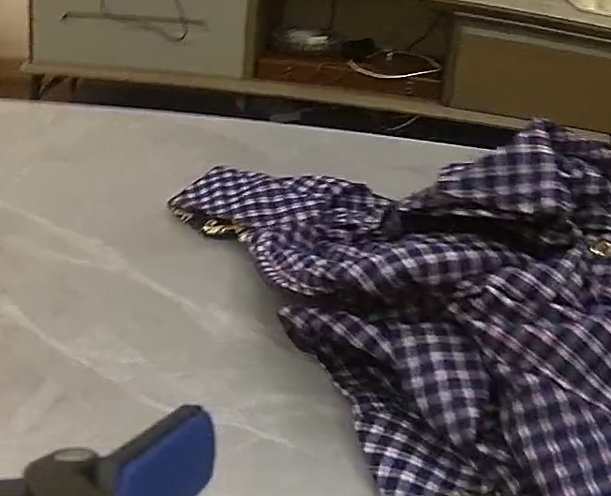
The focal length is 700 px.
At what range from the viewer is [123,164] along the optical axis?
55.4 cm

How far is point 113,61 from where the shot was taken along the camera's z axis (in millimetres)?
1638

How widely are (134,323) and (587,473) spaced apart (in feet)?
0.81

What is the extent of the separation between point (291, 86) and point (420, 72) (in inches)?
12.66

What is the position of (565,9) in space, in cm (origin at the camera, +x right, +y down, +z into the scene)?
(62.8, -59.6, 157.8)

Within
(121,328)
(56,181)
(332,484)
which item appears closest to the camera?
(332,484)

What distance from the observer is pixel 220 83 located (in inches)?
64.26

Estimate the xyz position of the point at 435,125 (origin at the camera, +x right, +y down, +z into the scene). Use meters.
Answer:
(0.318, -0.306, 1.701)

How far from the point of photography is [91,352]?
359 millimetres

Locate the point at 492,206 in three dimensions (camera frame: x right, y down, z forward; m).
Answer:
(0.086, -0.019, 0.316)

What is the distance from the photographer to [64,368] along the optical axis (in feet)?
1.14

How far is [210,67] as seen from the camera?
5.344ft

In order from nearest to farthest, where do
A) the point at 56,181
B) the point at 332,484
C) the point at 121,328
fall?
the point at 332,484
the point at 121,328
the point at 56,181

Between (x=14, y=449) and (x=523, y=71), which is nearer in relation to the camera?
(x=14, y=449)

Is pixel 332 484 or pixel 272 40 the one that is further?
pixel 272 40

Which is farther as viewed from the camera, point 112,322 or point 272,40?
point 272,40

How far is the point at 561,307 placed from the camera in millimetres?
292

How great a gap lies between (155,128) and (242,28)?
1032mm

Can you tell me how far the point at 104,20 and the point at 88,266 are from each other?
1334mm

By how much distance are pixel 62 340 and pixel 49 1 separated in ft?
4.80

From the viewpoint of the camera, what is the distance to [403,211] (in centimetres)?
33.7

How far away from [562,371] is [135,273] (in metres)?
0.26

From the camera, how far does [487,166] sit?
316mm
